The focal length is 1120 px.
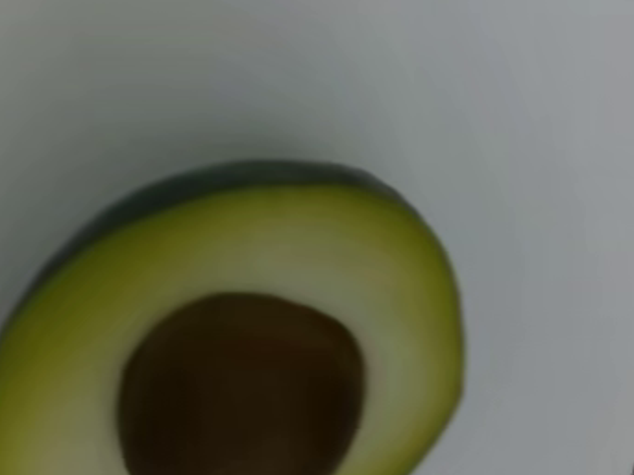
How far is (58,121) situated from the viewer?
0.727ft

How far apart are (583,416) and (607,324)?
0.021 metres

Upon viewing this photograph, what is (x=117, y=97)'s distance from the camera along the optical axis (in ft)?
0.724

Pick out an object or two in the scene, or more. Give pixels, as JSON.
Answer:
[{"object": "halved avocado", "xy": [220, 401]}]

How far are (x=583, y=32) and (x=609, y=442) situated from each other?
8.6cm

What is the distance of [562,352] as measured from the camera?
238 millimetres

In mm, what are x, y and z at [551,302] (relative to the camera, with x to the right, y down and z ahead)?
(48, 13, 235)

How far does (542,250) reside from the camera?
0.232 metres

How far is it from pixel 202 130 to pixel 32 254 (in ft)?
0.145

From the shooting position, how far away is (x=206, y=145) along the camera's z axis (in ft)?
0.734

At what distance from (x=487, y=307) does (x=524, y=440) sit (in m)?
0.031

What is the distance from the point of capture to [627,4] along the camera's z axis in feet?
0.721

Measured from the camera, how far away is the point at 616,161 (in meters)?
0.228

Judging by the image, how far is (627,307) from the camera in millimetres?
236

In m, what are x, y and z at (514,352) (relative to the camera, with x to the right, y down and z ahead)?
(0.041, 0.024, 0.237)
